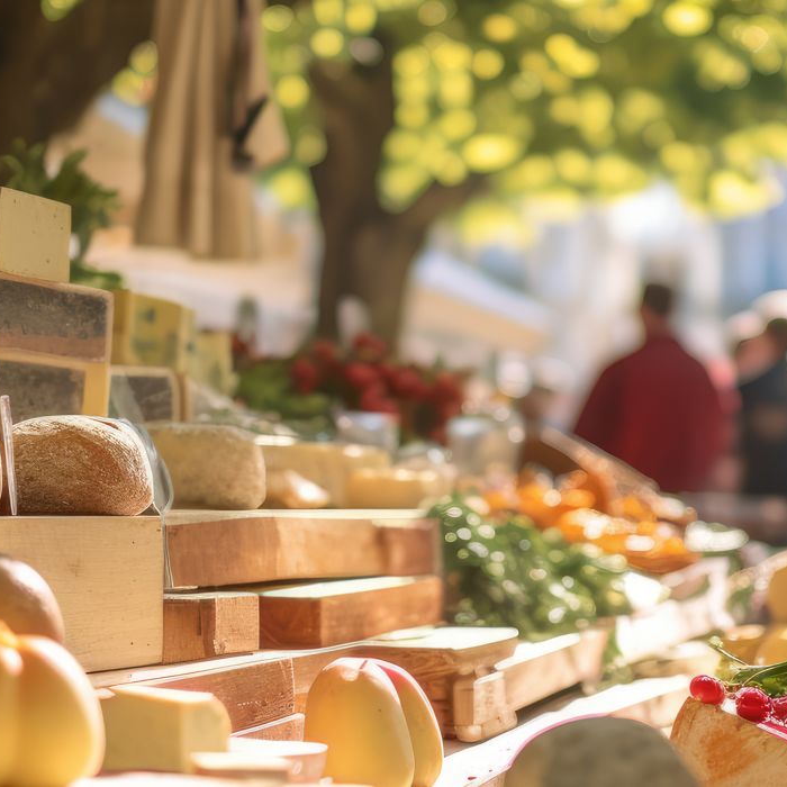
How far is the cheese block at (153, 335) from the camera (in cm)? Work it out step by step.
Edges: (113, 330), (194, 330)
True size ≈ 19.8 cm
Apparent size = 194 − 113 = 81 px
Focal length ≈ 1620 px
Depth = focal length × true size ÷ apparent size = 1620 × 19.8 ÷ 81 = 396.0 cm
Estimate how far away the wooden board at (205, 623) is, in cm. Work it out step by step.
Edges: (162, 626), (259, 626)
True size ≈ 15.4 cm
Apparent size = 259 − 162 = 97 px
Depth = focal length × true size ÷ apparent size = 1620 × 15.4 ÷ 97 = 257.2 cm
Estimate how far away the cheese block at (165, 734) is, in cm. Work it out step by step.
Edges: (104, 729), (231, 729)
True size ≈ 14.8 cm
Apparent size = 231 − 104 = 127 px
Depth = focal length × true size ÷ apparent size = 1620 × 14.8 ÷ 127 = 188.8 cm
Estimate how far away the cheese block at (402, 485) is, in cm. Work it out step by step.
Edges: (345, 487), (447, 487)
True size ≈ 24.3 cm
Apparent size = 447 − 345 = 102 px
Depth = focal length × true size ÷ apparent size = 1620 × 24.3 ÷ 102 = 385.9 cm
